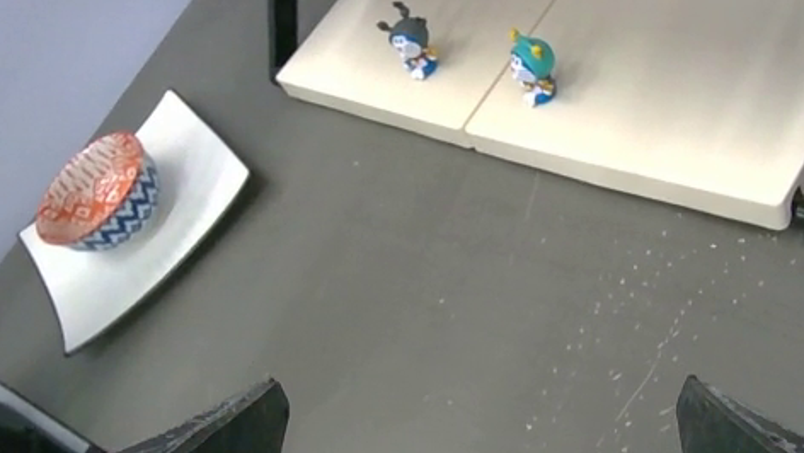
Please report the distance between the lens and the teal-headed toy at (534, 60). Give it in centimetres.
About 42.2 centimetres.

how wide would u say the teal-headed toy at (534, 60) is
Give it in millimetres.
I'd put it at 29 millimetres.

